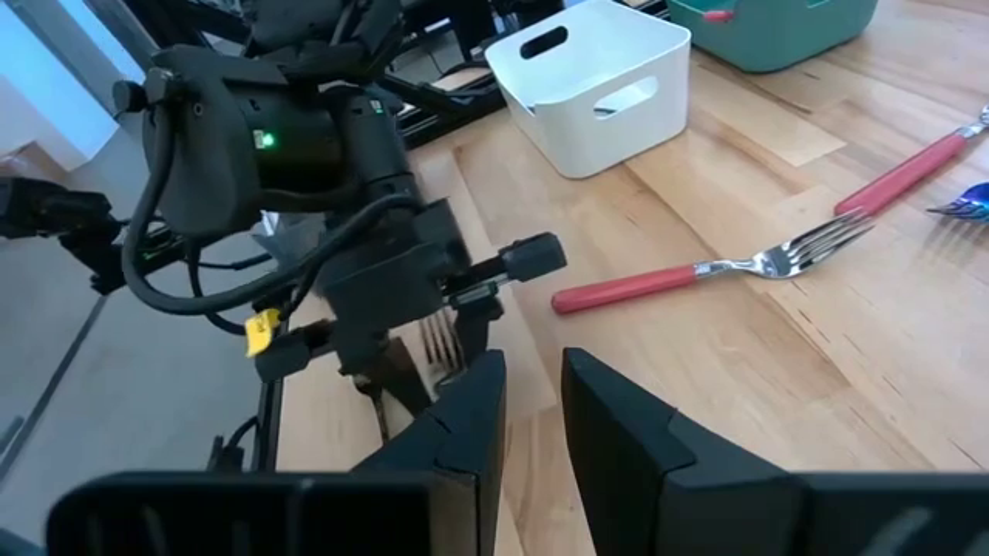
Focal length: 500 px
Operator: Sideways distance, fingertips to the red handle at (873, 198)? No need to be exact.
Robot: 235 mm to the right
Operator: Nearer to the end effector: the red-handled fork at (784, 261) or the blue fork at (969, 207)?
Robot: the red-handled fork
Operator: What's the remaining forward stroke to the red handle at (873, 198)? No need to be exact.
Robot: roughly 221 mm
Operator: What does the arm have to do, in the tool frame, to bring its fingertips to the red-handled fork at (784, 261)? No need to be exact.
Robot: 173 mm to the right, 43 mm down and 201 mm forward
